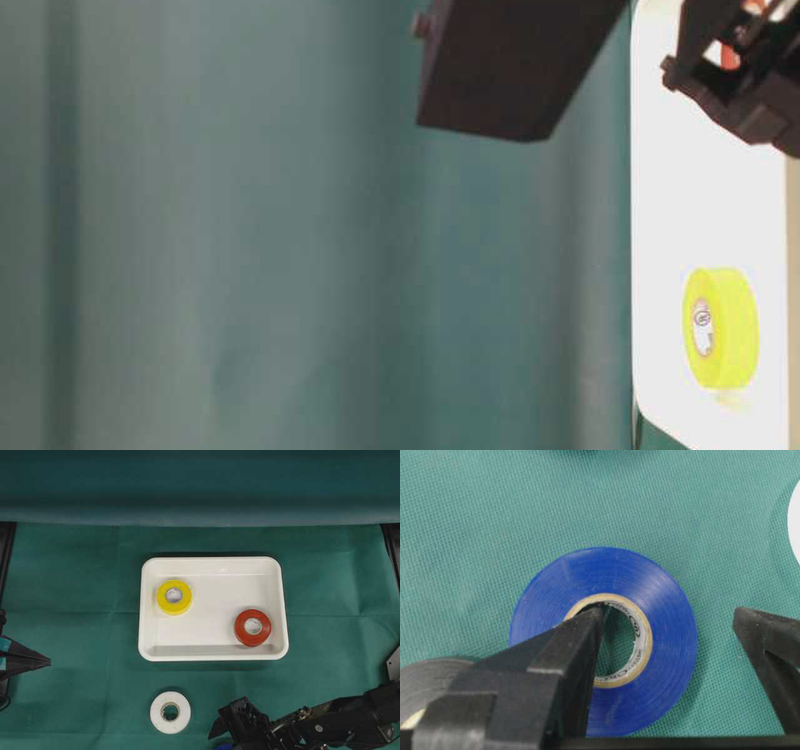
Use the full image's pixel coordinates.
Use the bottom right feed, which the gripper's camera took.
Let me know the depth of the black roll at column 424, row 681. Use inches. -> 5.7
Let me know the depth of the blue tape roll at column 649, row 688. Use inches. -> 6.2
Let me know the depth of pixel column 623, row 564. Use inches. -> 6.3
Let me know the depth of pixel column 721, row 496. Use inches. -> 7.4
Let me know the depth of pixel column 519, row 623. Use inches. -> 6.0
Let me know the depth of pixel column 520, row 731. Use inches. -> 2.7
